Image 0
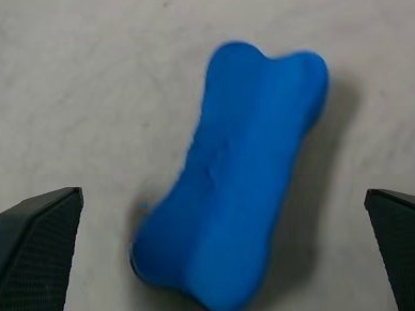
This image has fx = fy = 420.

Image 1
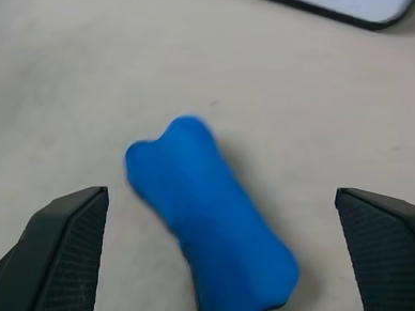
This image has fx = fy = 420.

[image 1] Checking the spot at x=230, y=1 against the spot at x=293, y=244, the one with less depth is the spot at x=293, y=244.
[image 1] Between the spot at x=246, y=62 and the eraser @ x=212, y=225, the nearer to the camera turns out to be the eraser @ x=212, y=225.
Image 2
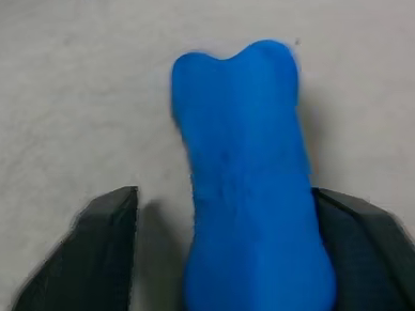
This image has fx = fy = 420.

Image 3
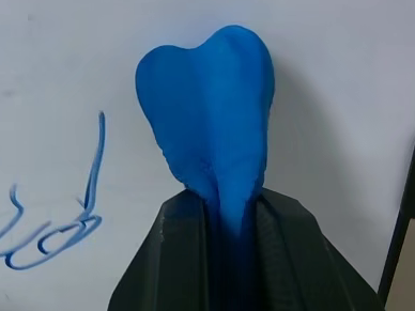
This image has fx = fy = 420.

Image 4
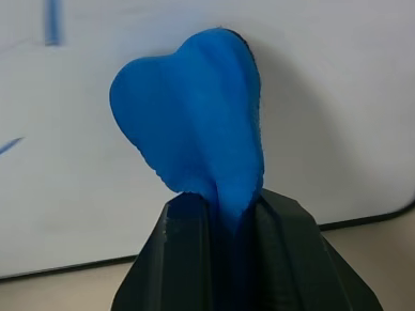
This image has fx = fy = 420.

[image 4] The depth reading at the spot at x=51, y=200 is 141 mm.
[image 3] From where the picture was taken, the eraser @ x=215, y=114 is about 97 mm away.
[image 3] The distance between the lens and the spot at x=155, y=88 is 101 mm.
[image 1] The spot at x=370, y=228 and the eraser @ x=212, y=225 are 62 mm apart.
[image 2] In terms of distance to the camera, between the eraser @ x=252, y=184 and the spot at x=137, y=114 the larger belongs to the spot at x=137, y=114.
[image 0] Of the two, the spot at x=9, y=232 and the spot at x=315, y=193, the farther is the spot at x=315, y=193.
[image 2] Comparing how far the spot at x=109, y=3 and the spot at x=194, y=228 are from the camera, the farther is the spot at x=109, y=3.
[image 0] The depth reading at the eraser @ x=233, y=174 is 109 mm.
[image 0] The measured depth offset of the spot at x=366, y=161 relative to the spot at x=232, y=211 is 20 mm.
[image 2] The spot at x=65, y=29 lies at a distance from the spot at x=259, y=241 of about 93 mm.
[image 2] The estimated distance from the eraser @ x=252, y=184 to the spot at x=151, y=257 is 35 mm.
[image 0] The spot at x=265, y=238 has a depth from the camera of 99 mm.
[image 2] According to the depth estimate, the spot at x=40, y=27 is 132 mm from the camera.
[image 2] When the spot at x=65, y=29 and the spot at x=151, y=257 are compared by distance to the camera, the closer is the spot at x=151, y=257.
